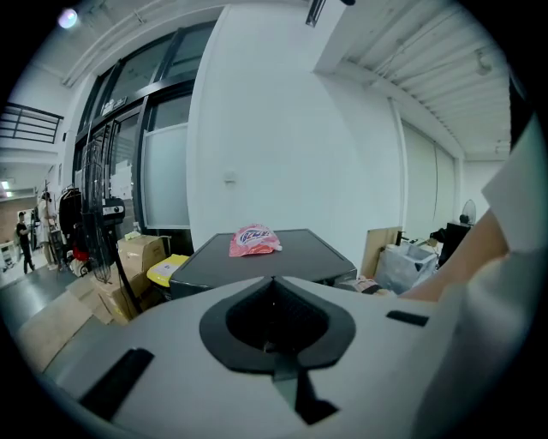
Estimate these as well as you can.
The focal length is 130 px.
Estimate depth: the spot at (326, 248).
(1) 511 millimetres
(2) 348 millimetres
1
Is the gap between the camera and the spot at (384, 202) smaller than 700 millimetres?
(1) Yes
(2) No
2
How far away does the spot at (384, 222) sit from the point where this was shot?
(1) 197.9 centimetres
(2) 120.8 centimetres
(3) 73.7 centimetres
2
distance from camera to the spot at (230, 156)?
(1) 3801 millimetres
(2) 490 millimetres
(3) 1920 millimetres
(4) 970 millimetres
4
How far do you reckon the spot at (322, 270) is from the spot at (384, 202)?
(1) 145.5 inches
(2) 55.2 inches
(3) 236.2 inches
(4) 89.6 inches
2
